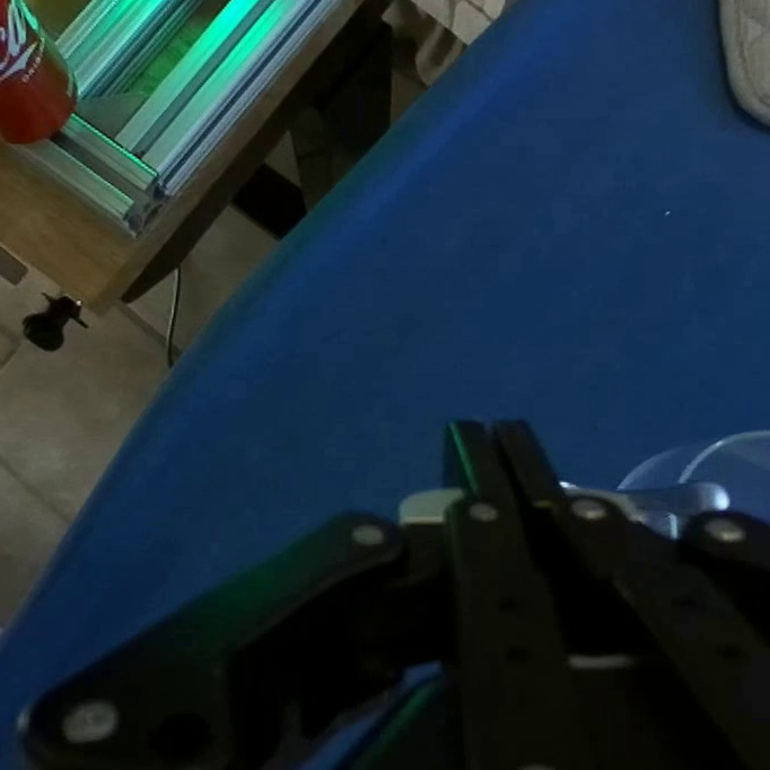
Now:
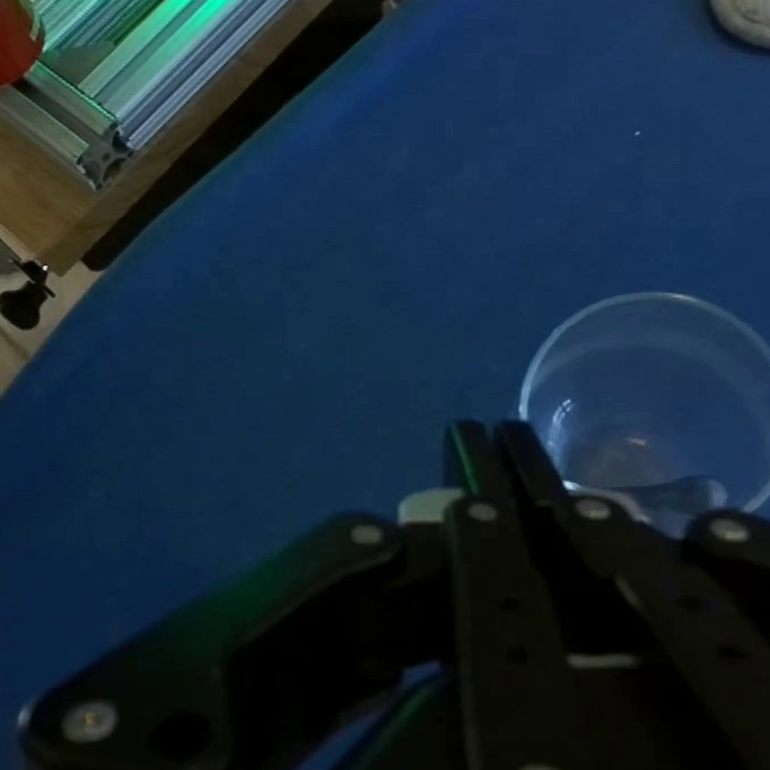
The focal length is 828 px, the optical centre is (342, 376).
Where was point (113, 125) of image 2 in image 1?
[155, 180]
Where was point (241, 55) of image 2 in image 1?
[264, 92]
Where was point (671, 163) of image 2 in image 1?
[699, 243]
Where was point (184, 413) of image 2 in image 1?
[280, 492]
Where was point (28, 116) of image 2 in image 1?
[65, 168]
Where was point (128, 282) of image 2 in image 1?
[212, 367]
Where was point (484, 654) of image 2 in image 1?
on the gripper
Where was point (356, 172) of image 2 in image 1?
[415, 253]
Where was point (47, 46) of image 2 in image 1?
[80, 96]
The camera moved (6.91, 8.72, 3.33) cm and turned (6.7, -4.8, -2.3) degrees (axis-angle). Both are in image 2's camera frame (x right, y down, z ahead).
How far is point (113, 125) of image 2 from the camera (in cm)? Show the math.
Match in image 1: (155, 180)
Lens distortion: small
Without the rotation = (155, 180) rotated by (-6.7, 4.8, 2.3) degrees = (236, 276)
Parallax in y = 276 - 125 = 151 px
Pixels from centre = 276 - 376 = -100 px
Depth = (focal length * move down - pixels from centre * move ahead) / parallax = (828 * 8.72 - (-100) * 3.33) / 151 = (7220.16 - (-333)) / 151 = 7553.16 / 151 = 50.0 cm
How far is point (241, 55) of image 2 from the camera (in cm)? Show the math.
Match in image 1: (264, 92)
Lens distortion: small
Without the rotation = (264, 92) rotated by (-6.7, 4.8, 2.3) degrees = (344, 196)
Parallax in y = 196 - 55 = 141 px
Pixels from centre = 196 - 376 = -180 px
Depth = (focal length * move down - pixels from centre * move ahead) / parallax = (828 * 8.72 - (-180) * 3.33) / 141 = (7220.16 - (-599.4)) / 141 = 7819.56 / 141 = 55.5 cm
